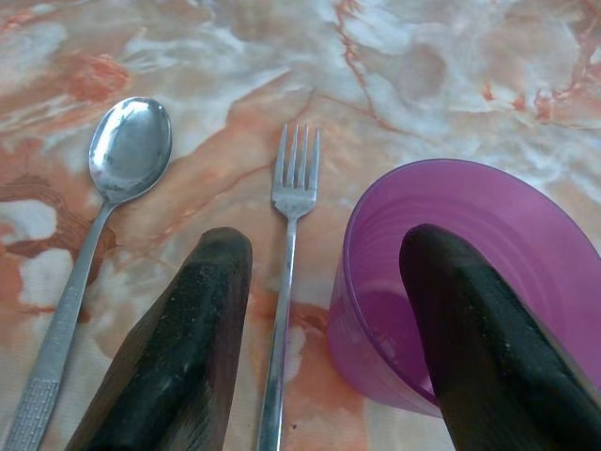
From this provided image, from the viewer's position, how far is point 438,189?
0.133 m

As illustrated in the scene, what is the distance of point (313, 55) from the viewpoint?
273 mm

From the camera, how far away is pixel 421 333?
0.313 ft

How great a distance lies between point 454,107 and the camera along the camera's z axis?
0.262 meters

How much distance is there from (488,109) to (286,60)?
0.146m

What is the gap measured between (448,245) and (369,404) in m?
0.101

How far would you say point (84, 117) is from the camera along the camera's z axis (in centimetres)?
21.9

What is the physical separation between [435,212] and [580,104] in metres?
0.231

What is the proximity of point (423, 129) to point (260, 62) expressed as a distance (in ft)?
0.394

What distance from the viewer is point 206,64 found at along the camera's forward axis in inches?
10.01

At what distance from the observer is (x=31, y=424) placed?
0.141 meters

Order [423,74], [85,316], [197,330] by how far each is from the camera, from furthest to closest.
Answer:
1. [423,74]
2. [85,316]
3. [197,330]

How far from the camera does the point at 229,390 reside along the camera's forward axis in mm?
78

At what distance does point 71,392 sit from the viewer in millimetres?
148

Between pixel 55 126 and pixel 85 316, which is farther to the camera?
pixel 55 126

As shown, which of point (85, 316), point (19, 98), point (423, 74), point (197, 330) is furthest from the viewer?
point (423, 74)

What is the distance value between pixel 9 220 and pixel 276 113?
0.153 m

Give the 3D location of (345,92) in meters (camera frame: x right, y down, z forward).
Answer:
(0.028, -0.091, 0.256)

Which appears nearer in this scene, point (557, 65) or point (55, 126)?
point (55, 126)

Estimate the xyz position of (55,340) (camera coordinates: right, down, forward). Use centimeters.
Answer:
(-10.2, 4.6, 15.5)

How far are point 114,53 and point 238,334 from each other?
0.243 meters

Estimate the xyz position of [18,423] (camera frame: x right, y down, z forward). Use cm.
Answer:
(-10.6, 7.2, 14.0)

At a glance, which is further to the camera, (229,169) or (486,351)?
(229,169)
